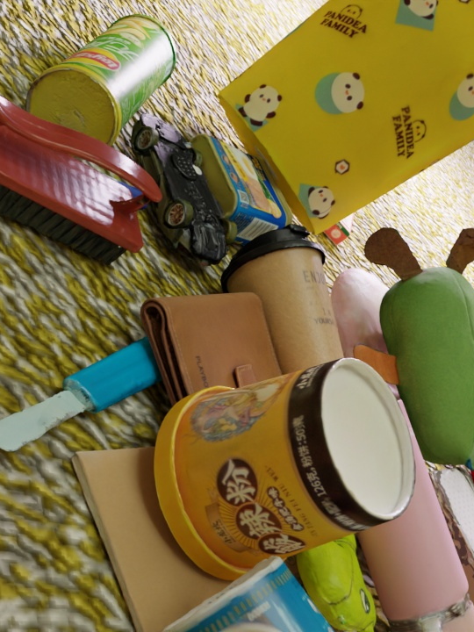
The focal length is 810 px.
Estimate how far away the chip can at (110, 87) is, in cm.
68.9
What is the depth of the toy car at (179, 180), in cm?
70.2
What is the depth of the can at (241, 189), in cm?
76.9
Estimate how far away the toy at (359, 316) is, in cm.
83.3
